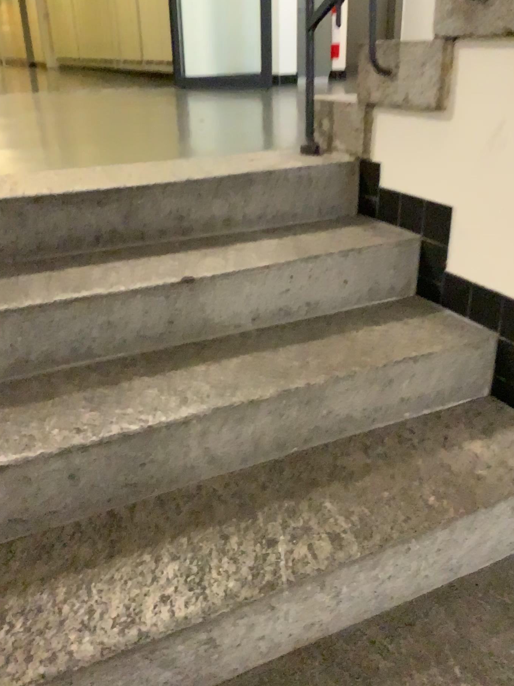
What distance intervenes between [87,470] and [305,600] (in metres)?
0.44

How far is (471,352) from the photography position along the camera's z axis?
142 centimetres

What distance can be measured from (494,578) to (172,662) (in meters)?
0.63

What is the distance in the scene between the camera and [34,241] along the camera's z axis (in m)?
1.45

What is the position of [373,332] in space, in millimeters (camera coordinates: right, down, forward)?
(277, -26, 1439)

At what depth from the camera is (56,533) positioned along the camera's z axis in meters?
1.08

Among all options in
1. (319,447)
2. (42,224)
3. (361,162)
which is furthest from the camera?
(361,162)

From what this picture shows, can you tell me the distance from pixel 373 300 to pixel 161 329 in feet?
1.87

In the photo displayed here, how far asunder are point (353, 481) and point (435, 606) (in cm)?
26

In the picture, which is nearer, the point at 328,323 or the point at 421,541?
the point at 421,541

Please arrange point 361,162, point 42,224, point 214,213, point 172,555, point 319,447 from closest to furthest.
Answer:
1. point 172,555
2. point 319,447
3. point 42,224
4. point 214,213
5. point 361,162

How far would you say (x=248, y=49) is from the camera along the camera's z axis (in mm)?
4559

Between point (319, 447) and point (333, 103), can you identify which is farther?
point (333, 103)

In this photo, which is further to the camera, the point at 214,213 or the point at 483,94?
the point at 214,213

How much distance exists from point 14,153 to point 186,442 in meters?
1.38

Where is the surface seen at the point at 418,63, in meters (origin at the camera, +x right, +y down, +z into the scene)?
(0.39, -0.67, 1.44)

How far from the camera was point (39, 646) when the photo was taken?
0.87 metres

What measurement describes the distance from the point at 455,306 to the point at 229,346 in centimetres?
58

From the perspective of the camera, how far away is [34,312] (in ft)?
4.04

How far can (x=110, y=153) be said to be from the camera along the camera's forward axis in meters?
1.95

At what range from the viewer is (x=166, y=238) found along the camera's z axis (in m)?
1.58

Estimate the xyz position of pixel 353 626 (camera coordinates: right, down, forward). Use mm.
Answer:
(172, 504, 1078)

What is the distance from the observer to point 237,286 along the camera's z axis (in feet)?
4.65
